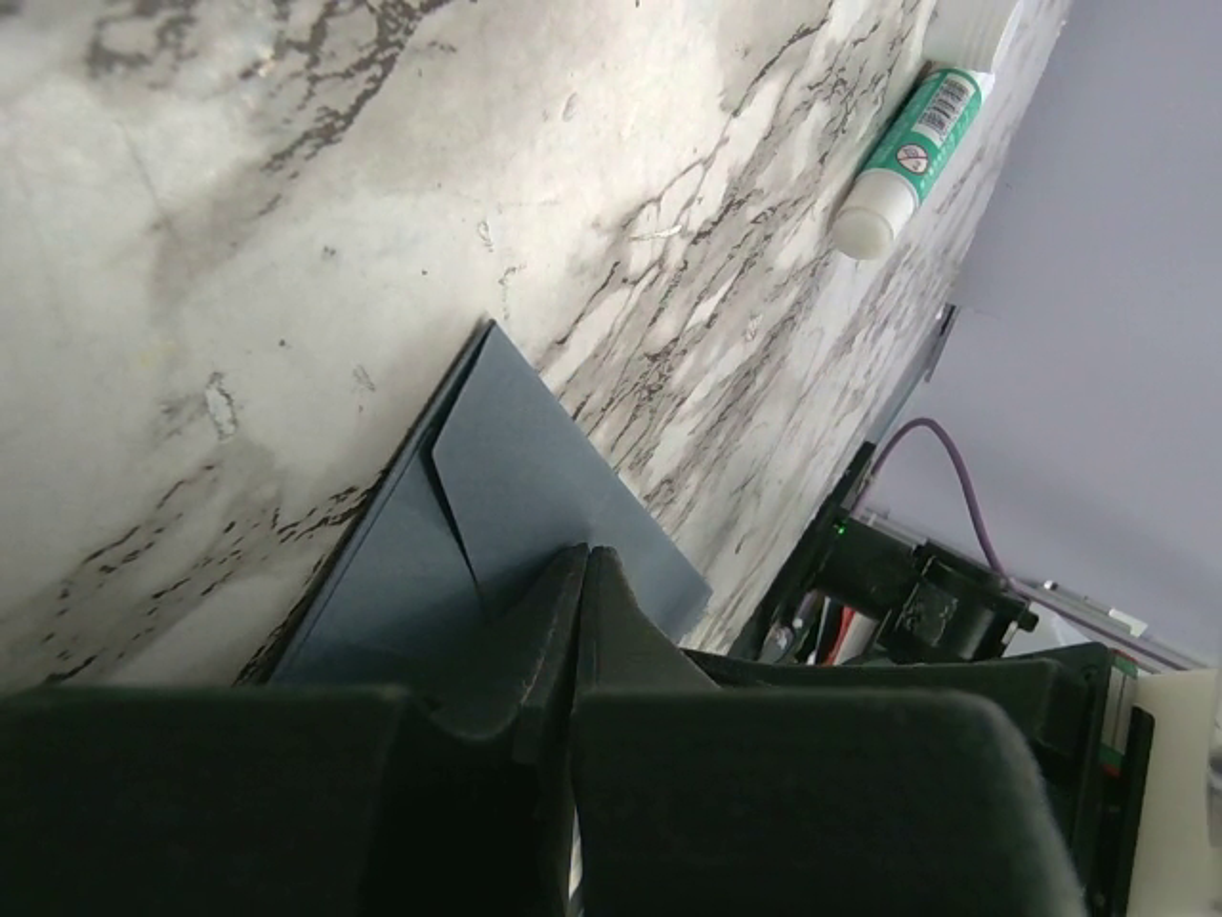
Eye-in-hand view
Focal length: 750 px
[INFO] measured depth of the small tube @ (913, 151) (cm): 21
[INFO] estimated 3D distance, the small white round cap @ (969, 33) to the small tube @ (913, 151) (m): 0.04
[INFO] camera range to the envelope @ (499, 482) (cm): 11
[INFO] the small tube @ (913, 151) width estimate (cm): 2
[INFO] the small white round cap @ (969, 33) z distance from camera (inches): 8
